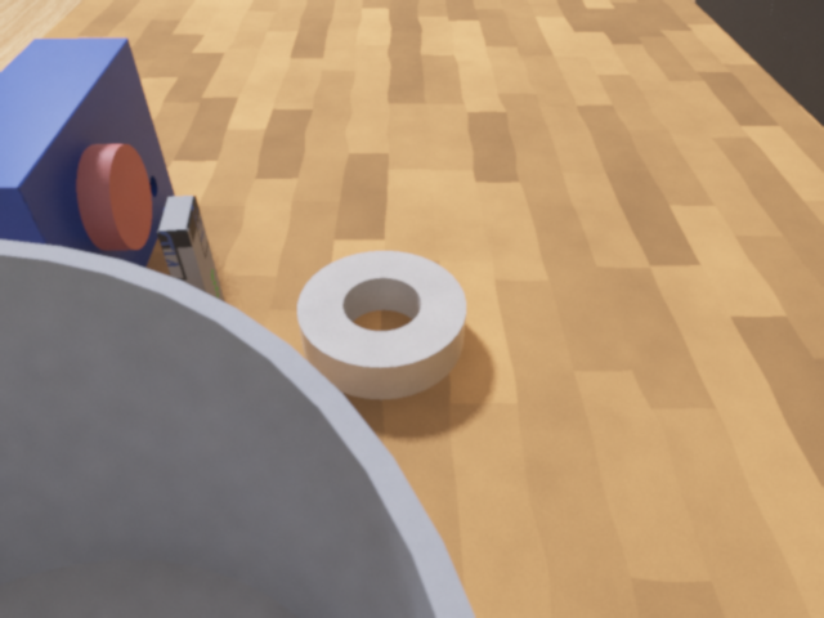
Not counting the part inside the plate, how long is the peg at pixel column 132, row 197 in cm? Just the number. 1.2
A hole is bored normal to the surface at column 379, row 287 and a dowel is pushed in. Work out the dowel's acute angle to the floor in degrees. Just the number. 0
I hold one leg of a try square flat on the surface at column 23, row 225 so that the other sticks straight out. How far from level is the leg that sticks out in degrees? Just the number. 0
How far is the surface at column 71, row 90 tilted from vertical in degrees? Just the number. 90
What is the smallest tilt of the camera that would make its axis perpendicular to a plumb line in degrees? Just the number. 44
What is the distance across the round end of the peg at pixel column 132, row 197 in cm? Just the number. 4.2
